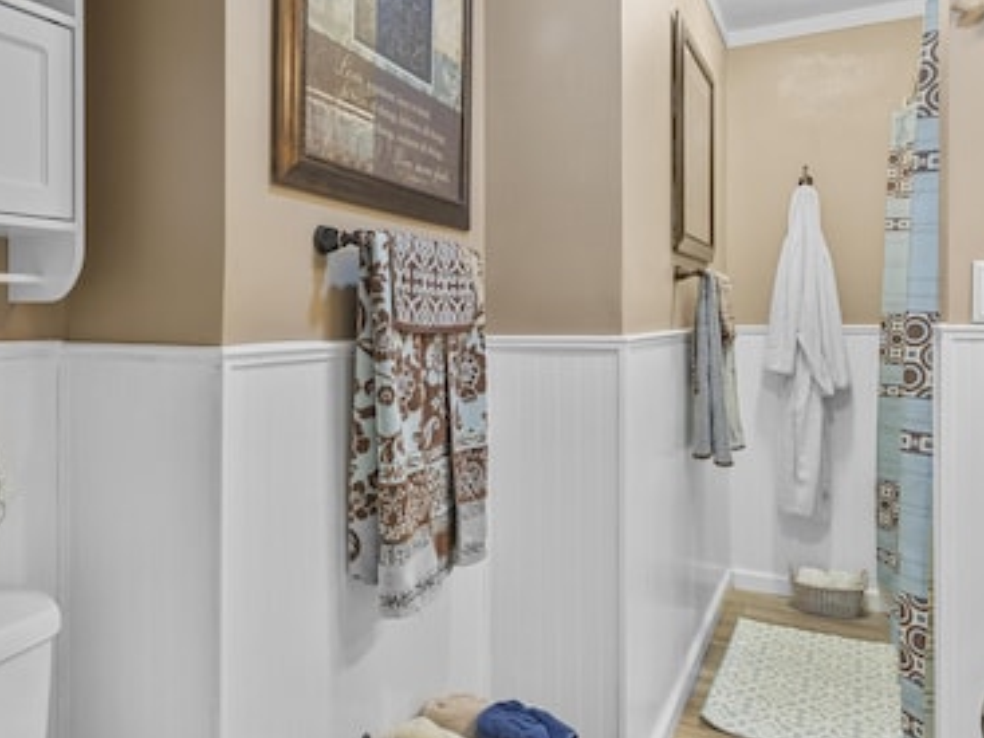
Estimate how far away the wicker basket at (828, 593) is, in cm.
307.2
